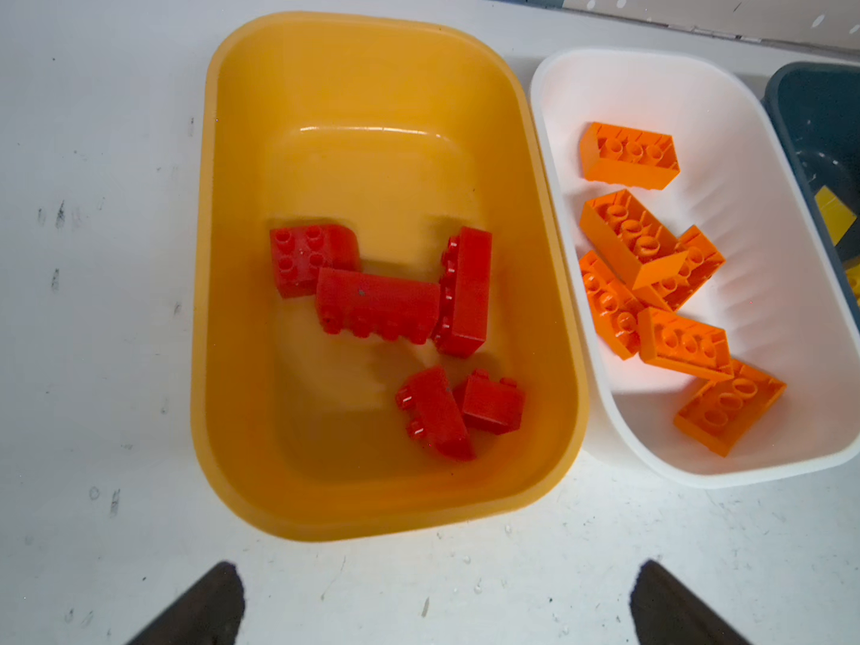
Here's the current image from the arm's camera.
Based on this photo, does the small red block at [490, 402] appear right of the end effector? (Y/N)
Answer:
Y.
The white tub at [773, 297] won't move. To reach it, does the small red block at [490, 402] go up or down in the image?
Answer:
Up.
Is my hand over to the left of the white tub at [773, 297]? (Y/N)
Answer:
Y.
